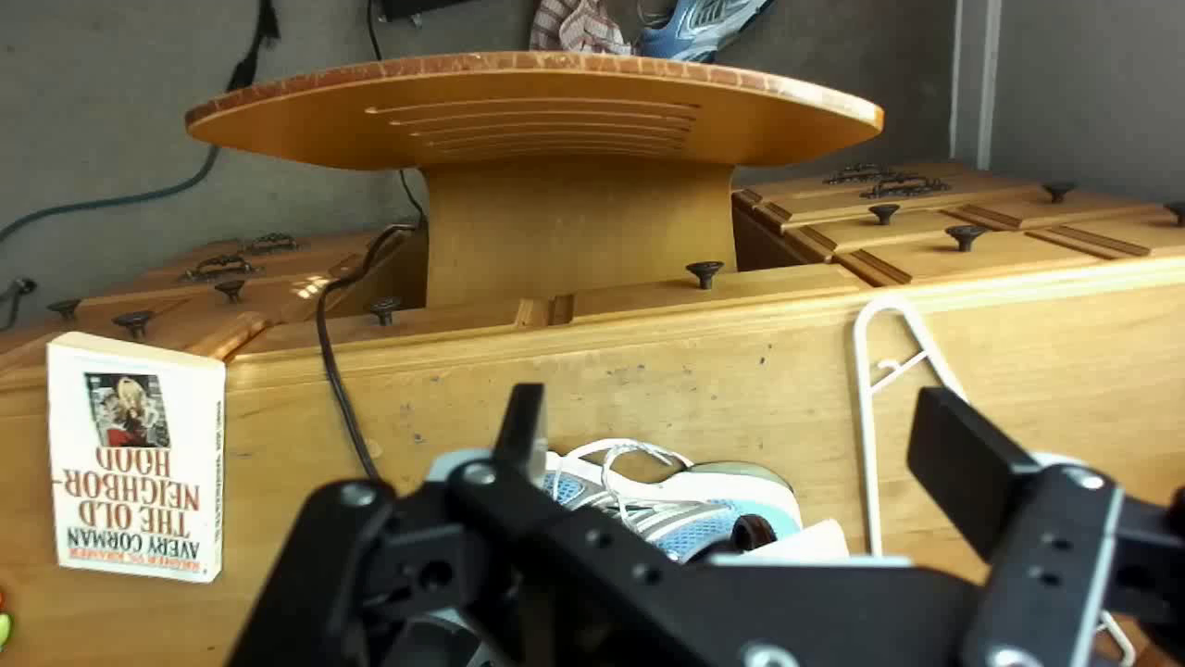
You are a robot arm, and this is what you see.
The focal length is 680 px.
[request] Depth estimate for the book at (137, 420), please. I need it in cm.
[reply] 46.8 cm
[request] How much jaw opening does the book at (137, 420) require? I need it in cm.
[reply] 11.6 cm
